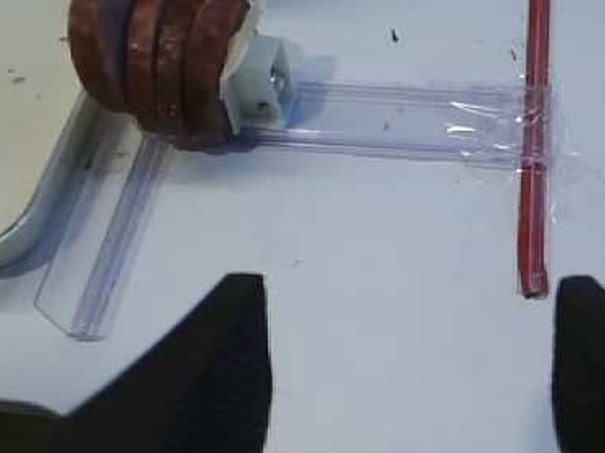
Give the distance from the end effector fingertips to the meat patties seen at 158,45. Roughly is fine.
The distance separating the meat patties seen at 158,45 from the fingertips is 9 inches.
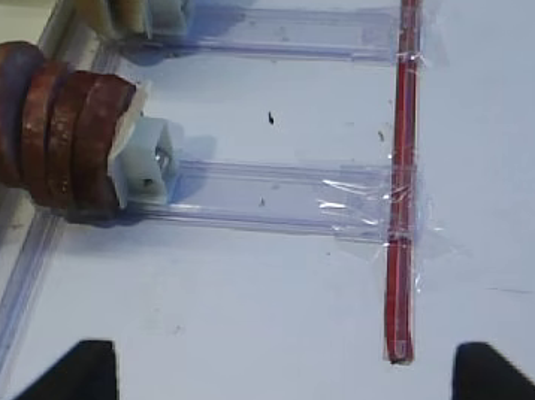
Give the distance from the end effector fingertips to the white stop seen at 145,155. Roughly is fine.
The distance separating the white stop seen at 145,155 from the fingertips is 8 inches.
